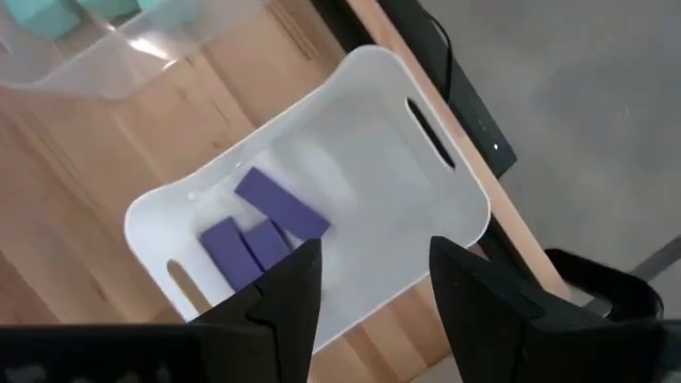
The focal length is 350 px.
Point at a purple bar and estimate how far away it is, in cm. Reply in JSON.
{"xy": [263, 238], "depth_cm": 26.9}
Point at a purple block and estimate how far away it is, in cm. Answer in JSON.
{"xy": [296, 218], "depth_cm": 26.8}
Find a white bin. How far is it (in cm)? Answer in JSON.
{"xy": [344, 149], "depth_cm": 28.0}
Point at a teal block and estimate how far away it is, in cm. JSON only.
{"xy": [46, 16], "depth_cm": 23.4}
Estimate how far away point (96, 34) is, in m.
0.266
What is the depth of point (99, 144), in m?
0.270
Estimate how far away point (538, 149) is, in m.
1.153
